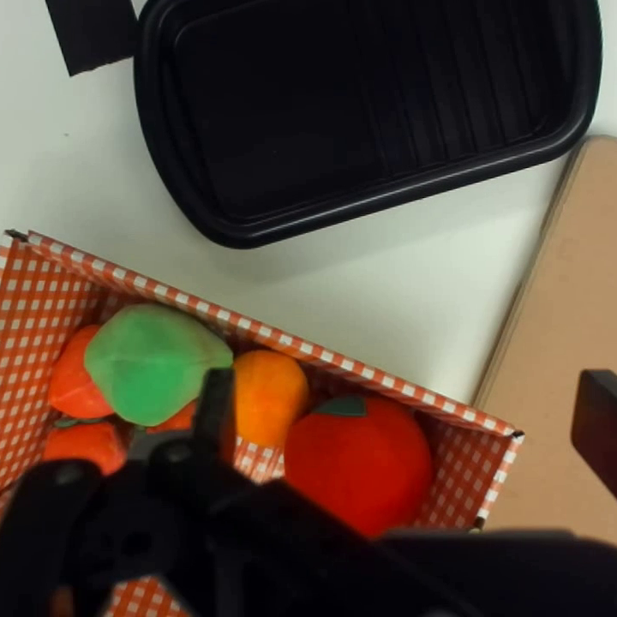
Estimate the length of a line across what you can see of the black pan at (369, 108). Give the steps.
True size ≈ 25.0 cm
Opposite edges: (141, 123), (589, 123)
Size in the image = 589 − 141 = 448 px
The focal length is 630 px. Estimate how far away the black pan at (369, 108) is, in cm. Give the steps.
Distance = focal length × true size / size in the image = 630 × 25.0 / 448 = 35.2 cm
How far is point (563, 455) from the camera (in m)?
0.39
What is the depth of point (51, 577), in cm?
8.6
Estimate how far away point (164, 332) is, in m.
0.31
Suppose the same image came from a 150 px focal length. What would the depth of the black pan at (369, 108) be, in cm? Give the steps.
Distance = focal length × true size / size in the image = 150 × 25.0 / 448 = 8.4 cm
